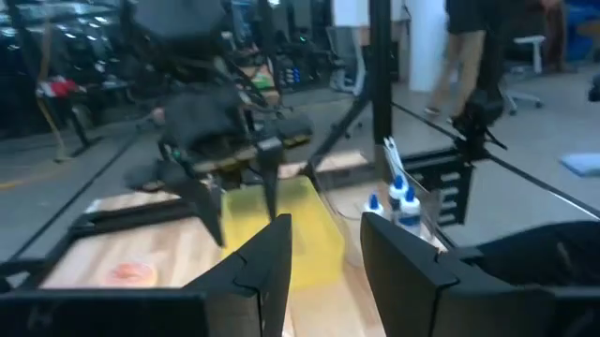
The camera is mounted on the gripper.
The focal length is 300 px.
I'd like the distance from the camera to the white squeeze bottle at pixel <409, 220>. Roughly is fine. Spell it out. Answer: Forty-seven centimetres
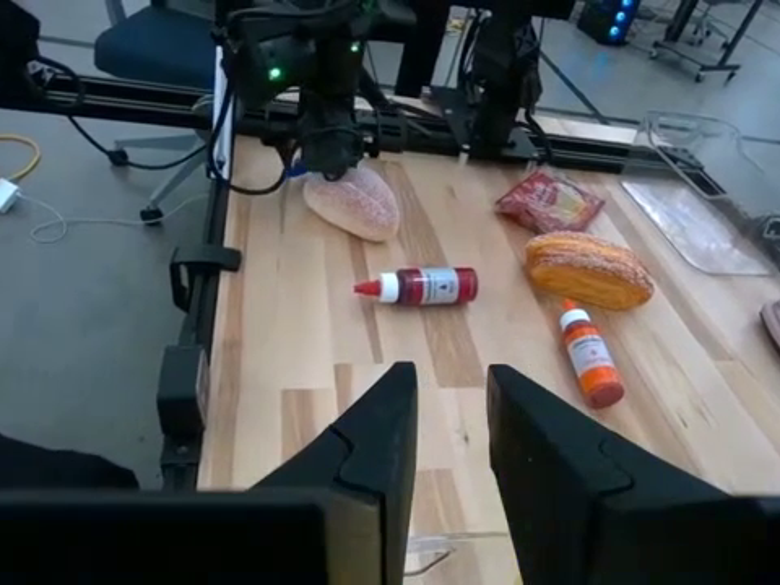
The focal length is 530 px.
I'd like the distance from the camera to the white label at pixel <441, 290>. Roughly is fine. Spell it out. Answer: Fifty centimetres
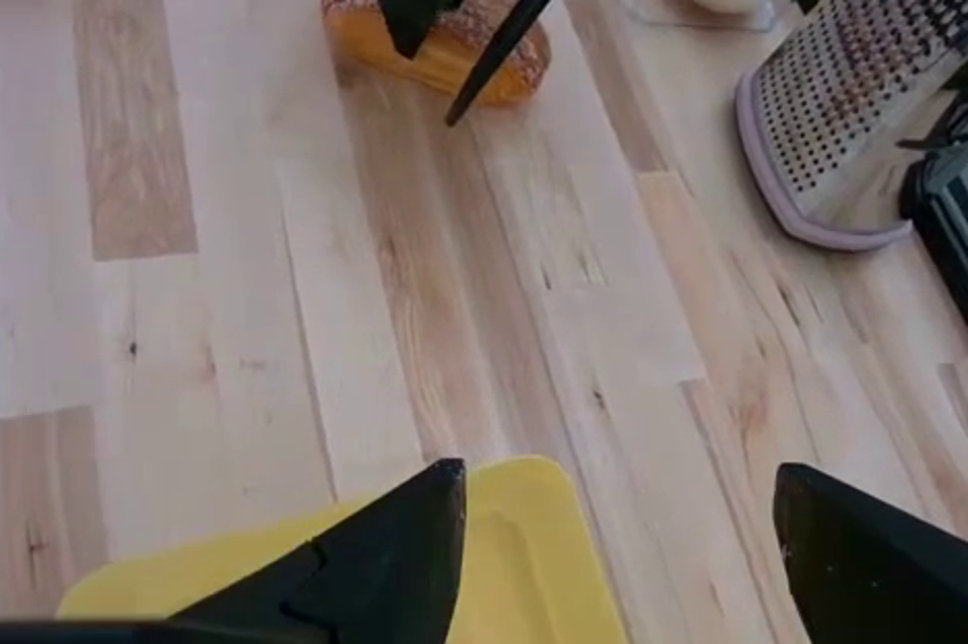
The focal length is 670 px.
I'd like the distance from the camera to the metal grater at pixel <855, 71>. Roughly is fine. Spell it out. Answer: Thirty-nine centimetres
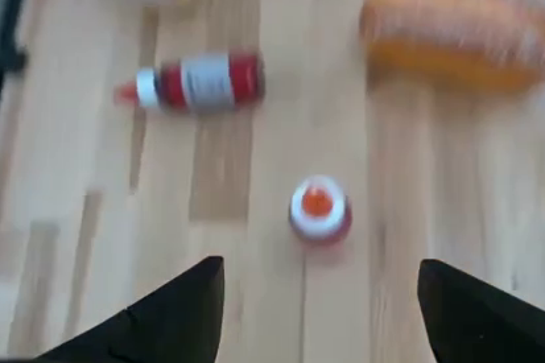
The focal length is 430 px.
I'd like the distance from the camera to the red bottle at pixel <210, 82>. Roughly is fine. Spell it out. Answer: Thirty-two centimetres
